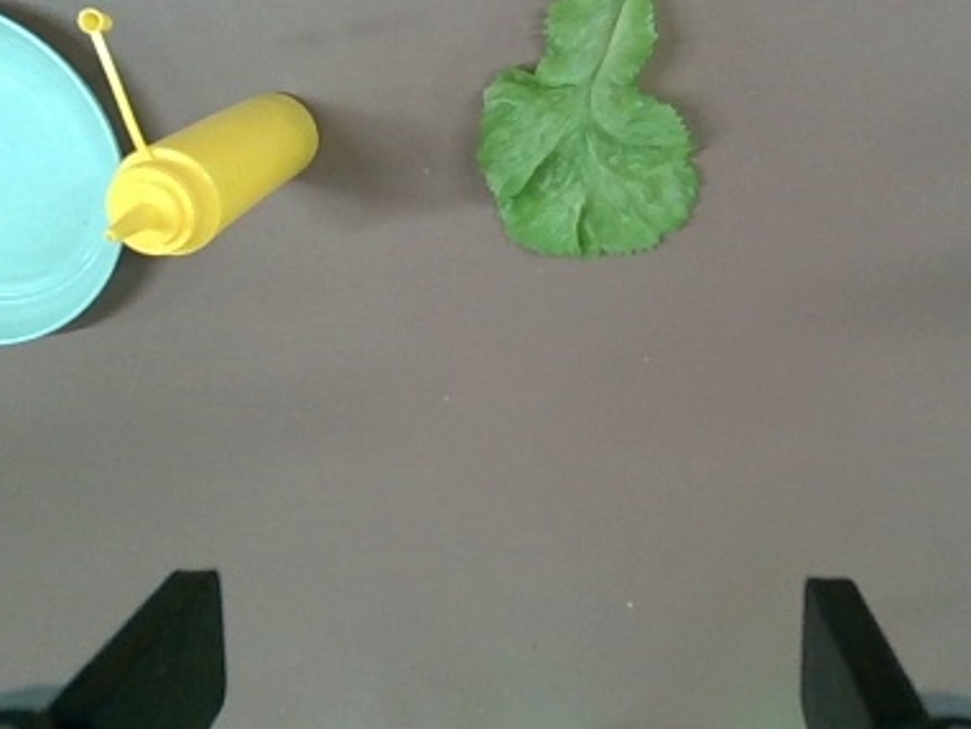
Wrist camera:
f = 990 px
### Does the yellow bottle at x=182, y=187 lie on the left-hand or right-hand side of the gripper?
Left

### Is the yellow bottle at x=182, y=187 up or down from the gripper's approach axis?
Up

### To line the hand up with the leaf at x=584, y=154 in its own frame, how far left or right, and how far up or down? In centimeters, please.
1.3 cm to the right; 6.4 cm up

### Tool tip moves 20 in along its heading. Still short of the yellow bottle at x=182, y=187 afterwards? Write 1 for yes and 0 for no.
0

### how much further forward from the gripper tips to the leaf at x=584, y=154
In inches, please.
14.7 in

